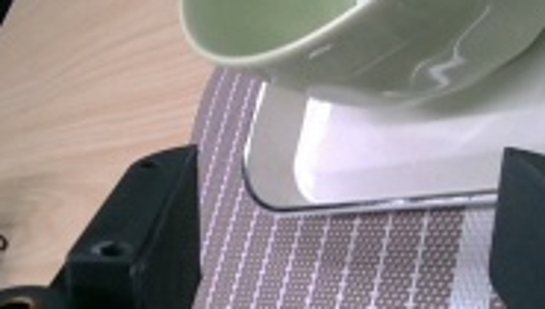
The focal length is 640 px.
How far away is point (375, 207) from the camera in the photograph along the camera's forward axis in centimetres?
18.1

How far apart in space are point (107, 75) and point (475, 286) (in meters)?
0.32

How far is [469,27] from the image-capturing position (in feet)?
0.46

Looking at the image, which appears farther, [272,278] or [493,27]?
[272,278]

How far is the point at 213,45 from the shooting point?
17.4cm

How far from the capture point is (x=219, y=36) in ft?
0.59

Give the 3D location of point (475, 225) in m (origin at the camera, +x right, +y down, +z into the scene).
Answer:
(0.053, 0.018, 0.165)

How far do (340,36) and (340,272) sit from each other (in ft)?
0.28

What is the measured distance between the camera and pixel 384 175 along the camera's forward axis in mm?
193

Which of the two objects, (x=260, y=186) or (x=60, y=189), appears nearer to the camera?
(x=260, y=186)

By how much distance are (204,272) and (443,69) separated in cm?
13.2

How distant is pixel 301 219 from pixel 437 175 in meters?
0.06

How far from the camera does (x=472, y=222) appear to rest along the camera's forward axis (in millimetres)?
167

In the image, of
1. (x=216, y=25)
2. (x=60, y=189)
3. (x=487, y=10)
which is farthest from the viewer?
(x=60, y=189)

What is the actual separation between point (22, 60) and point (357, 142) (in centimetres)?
48.2

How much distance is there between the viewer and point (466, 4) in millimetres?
133

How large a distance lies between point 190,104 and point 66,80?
199 millimetres

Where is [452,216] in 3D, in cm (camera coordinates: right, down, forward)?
(4.8, 1.7, 17.2)

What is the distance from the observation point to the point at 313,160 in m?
0.22

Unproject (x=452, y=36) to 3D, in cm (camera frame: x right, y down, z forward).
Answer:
(4.0, -2.6, 14.0)

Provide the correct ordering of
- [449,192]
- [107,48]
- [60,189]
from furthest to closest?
1. [107,48]
2. [60,189]
3. [449,192]

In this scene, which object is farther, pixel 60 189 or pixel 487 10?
pixel 60 189

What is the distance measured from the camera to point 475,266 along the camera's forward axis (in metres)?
0.16
